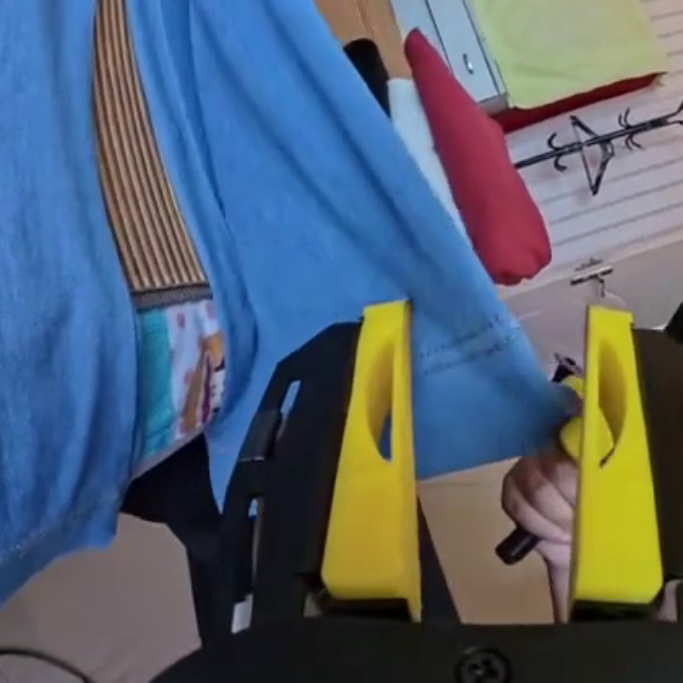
Depth-wise, which is further back, point (x=516, y=237) or point (x=586, y=218)?
Point (x=586, y=218)
Depth-wise, which is further back, point (x=640, y=455) or point (x=584, y=205)?
Point (x=584, y=205)
Depth-wise, which is further back, point (x=438, y=17) or point (x=570, y=224)?
Point (x=570, y=224)
Is point (x=523, y=68) less than 1 m away from where the picture was taken? Return a boolean.
False
Could you tell me how far apart point (x=586, y=218) and point (x=584, y=205) really are in metres?
0.07 m
Quick check: how far is point (x=570, y=224) from point (x=438, y=17) in metres?
1.24 m
Q: distance between point (x=640, y=455) and point (x=516, y=237) in metres?
0.64 m
